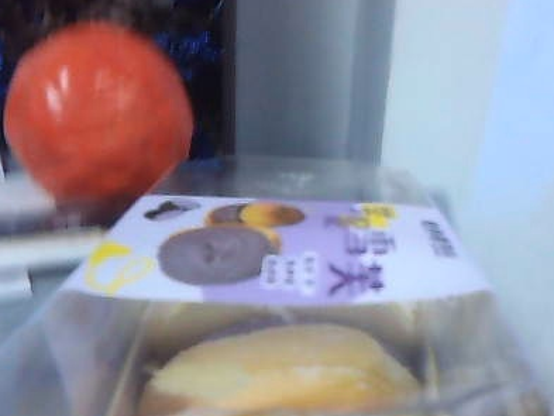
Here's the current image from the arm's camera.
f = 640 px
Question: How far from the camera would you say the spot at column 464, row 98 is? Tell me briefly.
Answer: Roughly 18.3 inches.

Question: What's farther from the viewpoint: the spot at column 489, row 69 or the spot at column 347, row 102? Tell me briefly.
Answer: The spot at column 347, row 102, by depth.

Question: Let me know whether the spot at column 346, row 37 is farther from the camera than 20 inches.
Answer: Yes.

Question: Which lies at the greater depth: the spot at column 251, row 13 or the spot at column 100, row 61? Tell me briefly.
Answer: Farther: the spot at column 251, row 13

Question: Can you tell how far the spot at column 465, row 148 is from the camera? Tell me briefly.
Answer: Around 18.9 inches.

